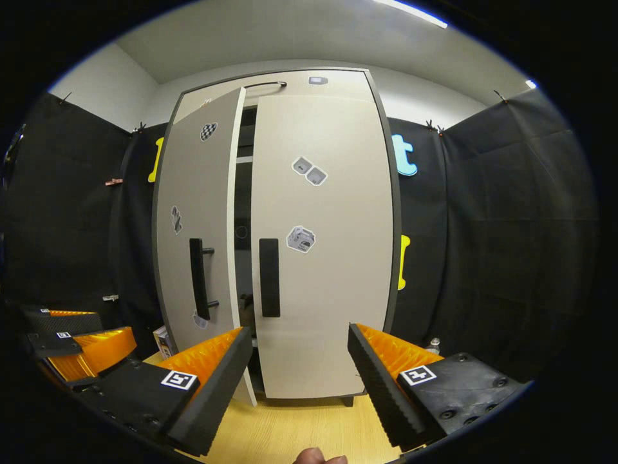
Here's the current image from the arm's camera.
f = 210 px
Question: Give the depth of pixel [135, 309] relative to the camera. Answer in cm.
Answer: I'd say 108.7 centimetres.

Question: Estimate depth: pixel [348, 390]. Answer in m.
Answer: 0.367 metres from the camera.

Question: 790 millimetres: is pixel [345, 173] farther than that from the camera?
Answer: no

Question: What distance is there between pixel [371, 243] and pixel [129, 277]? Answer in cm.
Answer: They're about 169.7 centimetres apart.

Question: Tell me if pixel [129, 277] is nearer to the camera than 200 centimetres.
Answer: yes

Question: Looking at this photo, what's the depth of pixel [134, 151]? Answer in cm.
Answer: It's roughly 113.1 centimetres from the lens.

